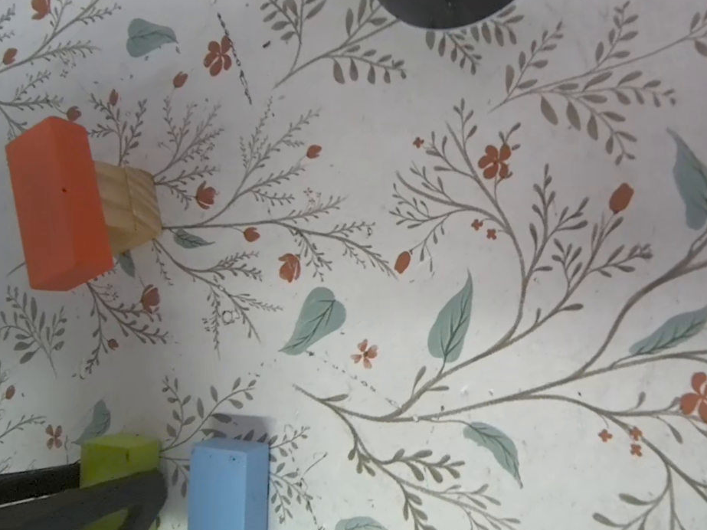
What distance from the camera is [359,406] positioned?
8.23 inches

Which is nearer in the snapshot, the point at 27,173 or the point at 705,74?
the point at 705,74

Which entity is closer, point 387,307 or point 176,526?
point 387,307

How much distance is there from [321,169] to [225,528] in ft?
0.466

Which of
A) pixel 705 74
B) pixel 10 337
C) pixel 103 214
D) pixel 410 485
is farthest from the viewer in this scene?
pixel 10 337

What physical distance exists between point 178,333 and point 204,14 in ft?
0.460

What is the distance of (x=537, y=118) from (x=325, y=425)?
14.1cm

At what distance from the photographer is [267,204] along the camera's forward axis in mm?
240

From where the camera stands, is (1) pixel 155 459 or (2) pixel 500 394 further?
(1) pixel 155 459

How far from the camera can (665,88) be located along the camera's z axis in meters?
0.162

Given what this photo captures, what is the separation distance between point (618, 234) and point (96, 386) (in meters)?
0.252

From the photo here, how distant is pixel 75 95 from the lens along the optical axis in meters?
0.305

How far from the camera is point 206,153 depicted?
259 mm

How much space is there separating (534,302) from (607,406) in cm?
4.2

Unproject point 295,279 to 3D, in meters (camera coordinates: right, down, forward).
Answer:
(-0.022, 0.006, 0.229)

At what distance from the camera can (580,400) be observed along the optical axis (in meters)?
0.166

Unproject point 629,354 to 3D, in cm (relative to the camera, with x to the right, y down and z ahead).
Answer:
(9.4, 2.8, 16.0)

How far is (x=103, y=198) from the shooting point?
24.6 cm

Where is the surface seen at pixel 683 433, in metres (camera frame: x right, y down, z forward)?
(0.108, 0.052, 0.149)

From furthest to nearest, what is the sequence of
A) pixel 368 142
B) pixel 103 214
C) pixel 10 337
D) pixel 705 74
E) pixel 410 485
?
pixel 10 337 → pixel 103 214 → pixel 368 142 → pixel 410 485 → pixel 705 74

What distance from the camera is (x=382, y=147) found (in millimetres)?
214

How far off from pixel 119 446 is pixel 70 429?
0.056m

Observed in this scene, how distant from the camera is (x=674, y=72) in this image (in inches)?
6.32
